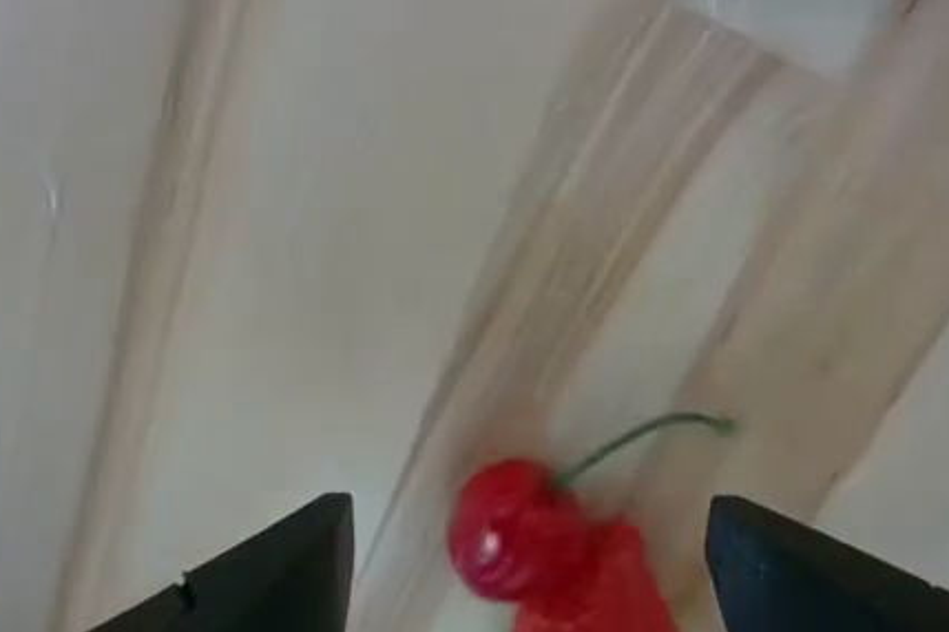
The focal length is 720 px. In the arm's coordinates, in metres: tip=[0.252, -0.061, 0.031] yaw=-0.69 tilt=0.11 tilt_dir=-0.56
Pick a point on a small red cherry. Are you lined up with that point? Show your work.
Small red cherry: at (507, 527)
Where the gripper would land: (508, 458)
Gap right in the picture ≈ -0.002 m
Gap up in the picture ≈ -0.010 m
Picture right, in the arm's axes = (cos(yaw), sin(yaw)) = (cos(-0.69), sin(-0.69)) = (0.771, -0.637)
Picture up, in the arm's axes = (-sin(yaw), cos(yaw)) = (0.637, 0.771)
Move = gap right × picture right + gap up × picture up = -0.002 × (0.771, -0.637) + (-0.010) × (0.637, 0.771) = (-0.008, -0.006) m
Goal = tip + move = (0.252, -0.061) + (-0.008, -0.006) = (0.244, -0.067) m
Distance to move = √((-0.008)² + (-0.006)²) = 0.010 m
Lined up (within 0.02 m)? 0.010 < 0.02, so yes
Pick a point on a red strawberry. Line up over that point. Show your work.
Red strawberry: at (607, 626)
Where the gripper would land: (508, 458)
Gap right in the picture ≈ 0.016 m
Gap up in the picture ≈ -0.027 m
Picture right, in the arm's axes = (cos(yaw), sin(yaw)) = (cos(-0.69), sin(-0.69)) = (0.771, -0.637)
Picture up, in the arm's axes = (-sin(yaw), cos(yaw)) = (0.637, 0.771)
Move = gap right × picture right + gap up × picture up = 0.016 × (0.771, -0.637) + (-0.027) × (0.637, 0.771) = (-0.005, -0.031) m
Goal = tip + move = (0.252, -0.061) + (-0.005, -0.031) = (0.247, -0.092) m
Distance to move = √((-0.005)² + (-0.031)²) = 0.031 m
Lined up before moving (within 0.02 m)? 0.031 ≥ 0.02, so no
